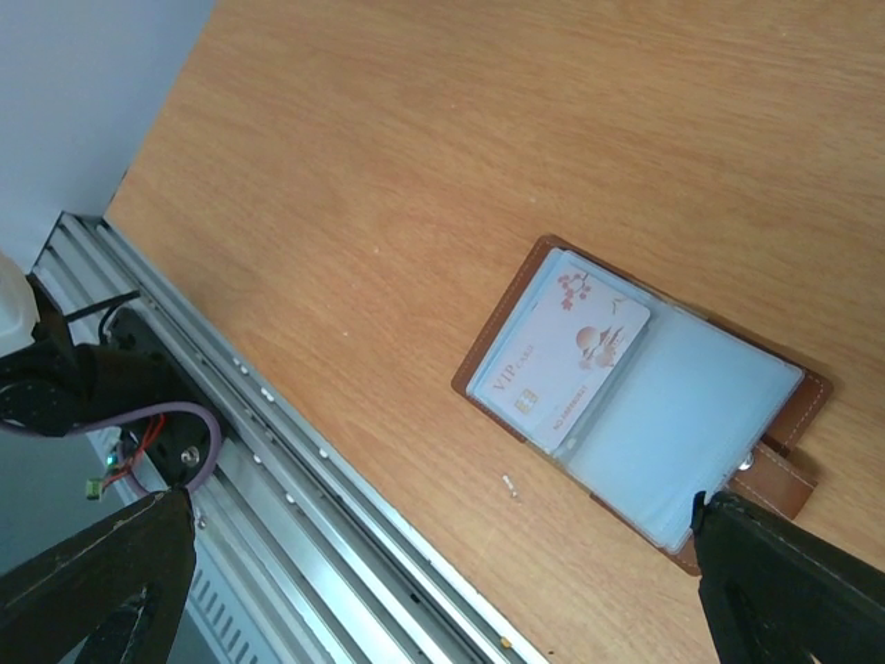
In this wrist photo, which way must the brown card holder at x=772, y=483 be shifted sideways to sit at the horizontal centre?
Left.
To bring the pale credit card to the brown card holder at x=772, y=483, is the motion to the right or to the left in the image?
Right.
When the pale credit card is moved to the brown card holder at x=772, y=483, is the motion up or down in the image?
Down.
